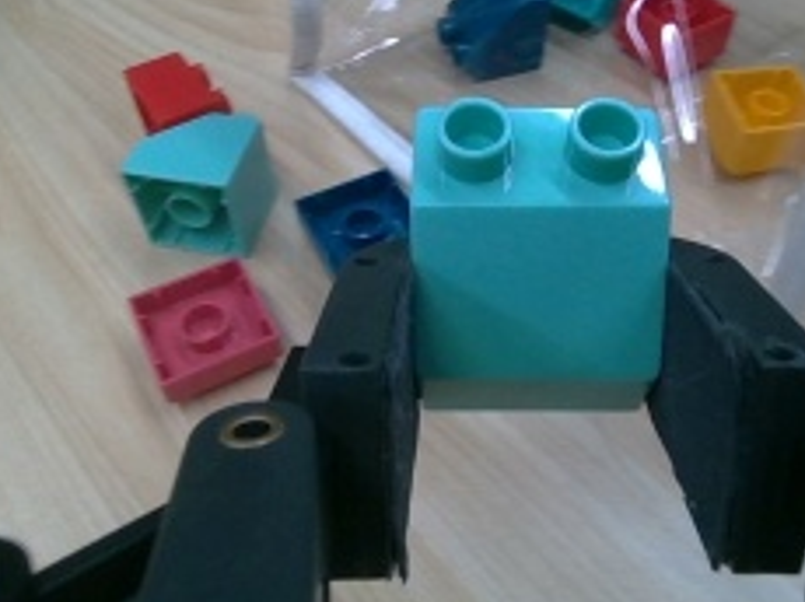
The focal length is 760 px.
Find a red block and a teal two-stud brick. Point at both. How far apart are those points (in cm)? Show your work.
Red block: pixel (208, 327), depth ≈ 20.5 cm
Teal two-stud brick: pixel (540, 211), depth ≈ 9.3 cm
Difference across the image ≈ 8.3 cm
Depth difference = 20.5 - 9.3 = 11.2 cm
Straight-line distance = √(difference across the image² + depth difference²) = √(8.3² + 11.2²) = 13.9 cm
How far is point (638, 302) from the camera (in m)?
0.095
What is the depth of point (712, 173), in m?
0.261
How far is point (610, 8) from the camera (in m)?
0.310
